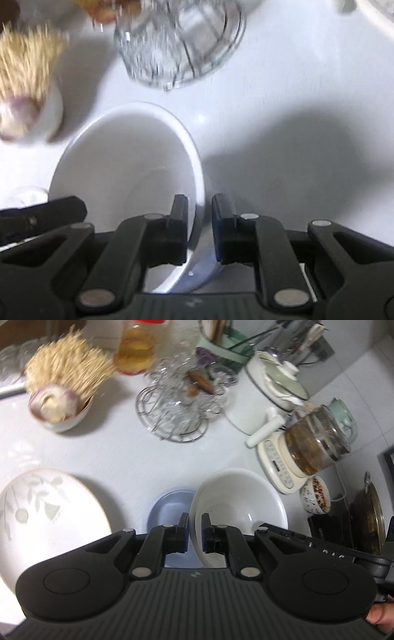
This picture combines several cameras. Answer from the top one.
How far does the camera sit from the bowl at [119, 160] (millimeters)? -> approximately 188 mm
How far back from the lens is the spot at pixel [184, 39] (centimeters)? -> approximately 34.3 cm
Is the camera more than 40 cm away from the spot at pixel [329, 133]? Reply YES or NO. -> NO
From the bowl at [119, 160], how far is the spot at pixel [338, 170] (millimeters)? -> approximately 191 mm
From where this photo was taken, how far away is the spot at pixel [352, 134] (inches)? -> approximately 11.0 in
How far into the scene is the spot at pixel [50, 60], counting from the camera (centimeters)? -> approximately 38.0 cm
